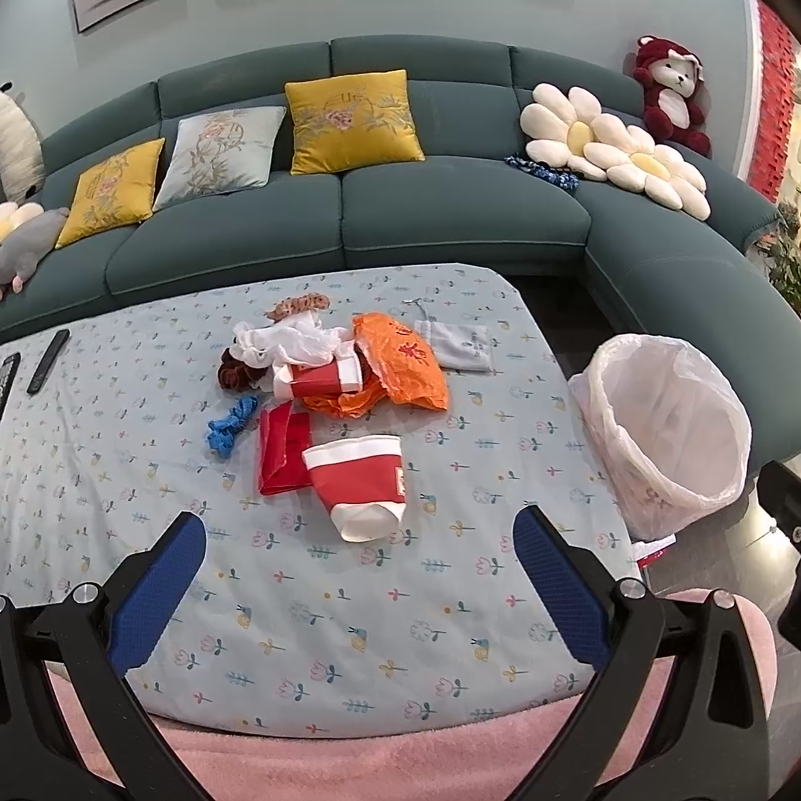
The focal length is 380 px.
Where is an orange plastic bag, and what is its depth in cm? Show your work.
Location: (404, 363)
Edges: (373, 312), (431, 409)
Size in the image = sqrt((431 - 373)^2 + (409 - 312)^2) = 113 px
Physical size: about 12.4 cm
Depth = focal length * physical size / size in the image = 380 * 12.4 / 113 = 41.7 cm
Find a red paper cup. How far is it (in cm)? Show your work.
Location: (356, 477)
Edges: (350, 439), (365, 541)
Size in the image = sqrt((365 - 350)^2 + (541 - 439)^2) = 103 px
Physical size: about 9.2 cm
Depth = focal length * physical size / size in the image = 380 * 9.2 / 103 = 33.9 cm
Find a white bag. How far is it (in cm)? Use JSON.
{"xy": [668, 424], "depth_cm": 42.2}
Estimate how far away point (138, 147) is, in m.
1.038
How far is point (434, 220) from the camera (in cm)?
85.4
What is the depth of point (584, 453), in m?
0.336
